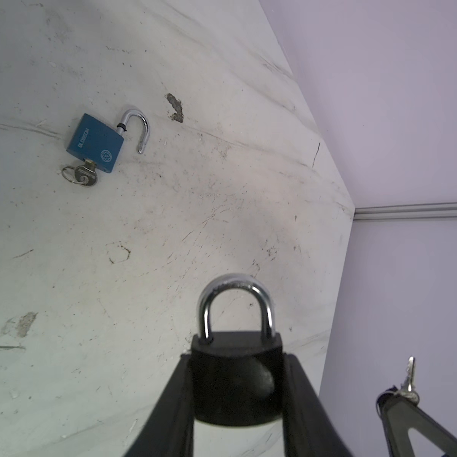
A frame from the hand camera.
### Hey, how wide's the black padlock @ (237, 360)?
3.0 centimetres

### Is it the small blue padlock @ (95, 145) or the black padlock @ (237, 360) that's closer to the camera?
the black padlock

